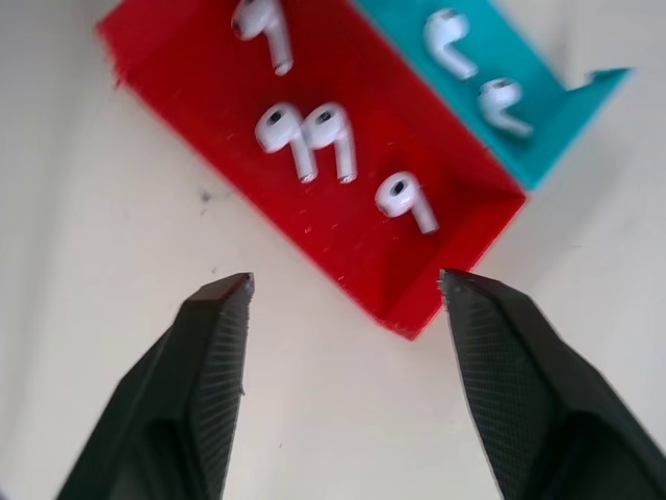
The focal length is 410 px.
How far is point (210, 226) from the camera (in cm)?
18.5
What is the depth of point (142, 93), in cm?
17.3
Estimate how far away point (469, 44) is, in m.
0.209
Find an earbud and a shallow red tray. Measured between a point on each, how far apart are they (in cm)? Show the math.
Earbud: at (399, 197), depth ≈ 19.1 cm
Shallow red tray: at (419, 138), depth ≈ 20.3 cm
Difference across the image ≈ 3.3 cm
Depth difference = 20.3 − 19.1 = 1.2 cm
Distance = √(difference across the image² + depth difference²) = √(3.3² + 1.2²) = 3.5 cm
